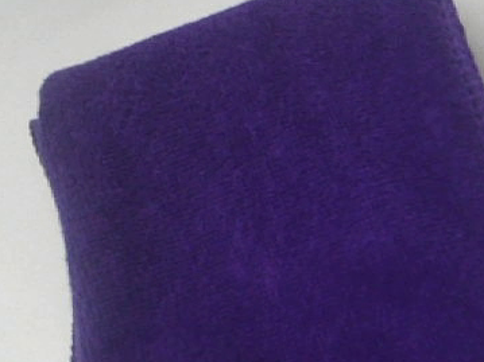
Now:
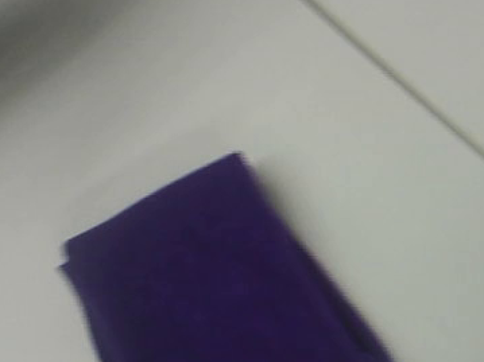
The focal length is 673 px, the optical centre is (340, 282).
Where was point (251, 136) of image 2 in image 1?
out of view
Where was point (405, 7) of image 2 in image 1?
out of view
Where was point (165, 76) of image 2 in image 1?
out of view
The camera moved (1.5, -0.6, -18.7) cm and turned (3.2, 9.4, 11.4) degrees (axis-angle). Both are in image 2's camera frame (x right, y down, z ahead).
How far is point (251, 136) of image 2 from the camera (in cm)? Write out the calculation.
In image 1: out of view, so can't triangulate
Estimated depth ≈ 38.6 cm
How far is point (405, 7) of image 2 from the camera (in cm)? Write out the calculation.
In image 1: out of view, so can't triangulate
Estimated depth ≈ 41.1 cm
